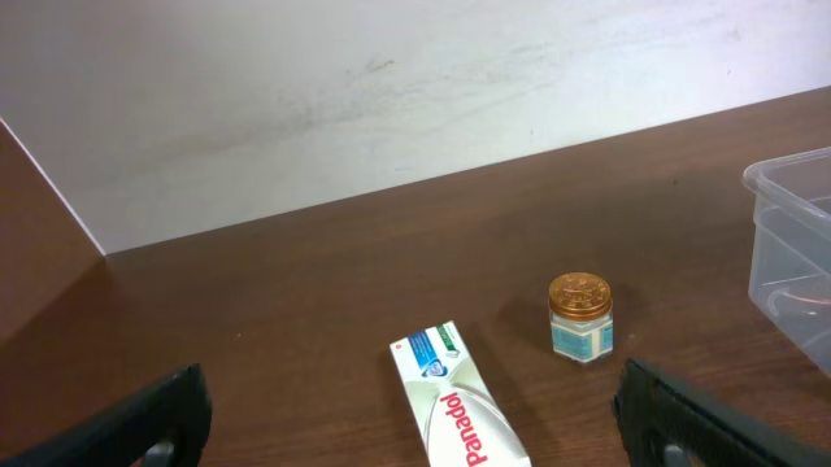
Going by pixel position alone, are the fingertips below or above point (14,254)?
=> Below
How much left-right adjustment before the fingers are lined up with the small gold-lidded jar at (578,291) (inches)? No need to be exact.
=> Right 4 in
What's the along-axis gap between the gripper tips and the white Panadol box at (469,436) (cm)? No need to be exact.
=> 9 cm
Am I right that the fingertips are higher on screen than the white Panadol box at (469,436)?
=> Yes
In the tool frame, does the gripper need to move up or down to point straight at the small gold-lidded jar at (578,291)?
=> Down
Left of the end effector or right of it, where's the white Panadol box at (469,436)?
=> Right
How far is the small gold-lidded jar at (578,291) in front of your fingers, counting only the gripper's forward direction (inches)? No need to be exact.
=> 6 in
